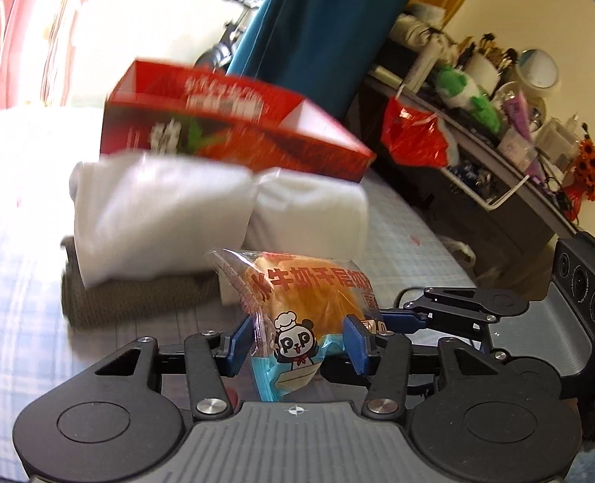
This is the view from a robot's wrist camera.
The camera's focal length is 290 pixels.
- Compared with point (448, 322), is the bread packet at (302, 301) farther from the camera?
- no
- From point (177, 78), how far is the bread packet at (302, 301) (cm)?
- 40.1 cm
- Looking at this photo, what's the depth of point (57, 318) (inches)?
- 6.2 in
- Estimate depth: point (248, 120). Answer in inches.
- 9.8 in
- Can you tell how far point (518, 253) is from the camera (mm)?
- 815 mm
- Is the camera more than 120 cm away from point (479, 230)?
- no
